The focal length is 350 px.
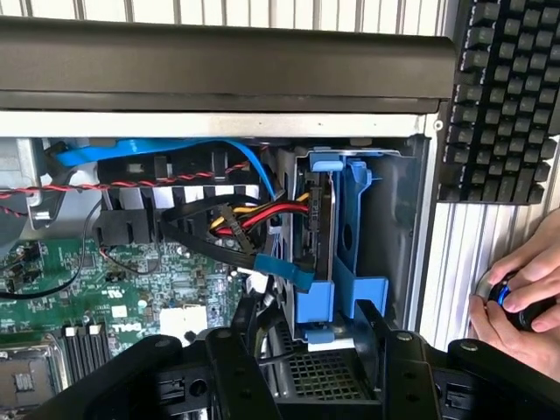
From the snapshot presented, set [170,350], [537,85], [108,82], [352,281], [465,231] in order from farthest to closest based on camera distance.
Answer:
[465,231] → [537,85] → [352,281] → [108,82] → [170,350]

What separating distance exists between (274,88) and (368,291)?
0.418 ft

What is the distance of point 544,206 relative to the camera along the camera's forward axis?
0.392m

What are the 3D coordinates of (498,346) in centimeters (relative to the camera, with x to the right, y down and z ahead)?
(24.1, 14.7, 37.5)

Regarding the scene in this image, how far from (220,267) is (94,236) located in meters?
0.125

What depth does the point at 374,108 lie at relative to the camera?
164 mm

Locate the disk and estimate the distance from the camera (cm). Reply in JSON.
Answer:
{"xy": [317, 229], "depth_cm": 18.1}

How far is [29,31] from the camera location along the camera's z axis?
136 mm

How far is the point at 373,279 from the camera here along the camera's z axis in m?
0.203

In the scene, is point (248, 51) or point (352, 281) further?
point (352, 281)

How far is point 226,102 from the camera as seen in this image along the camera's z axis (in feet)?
0.504

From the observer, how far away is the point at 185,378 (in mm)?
94

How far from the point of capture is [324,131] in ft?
0.535

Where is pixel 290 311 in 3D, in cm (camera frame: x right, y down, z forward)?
(0.6, 6.0, 21.3)

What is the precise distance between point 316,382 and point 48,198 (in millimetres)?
209

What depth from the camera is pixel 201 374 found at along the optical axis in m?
0.095

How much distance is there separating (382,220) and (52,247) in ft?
0.929

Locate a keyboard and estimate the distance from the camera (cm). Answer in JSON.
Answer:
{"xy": [503, 96], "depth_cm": 31.0}

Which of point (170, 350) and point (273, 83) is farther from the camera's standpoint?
point (273, 83)
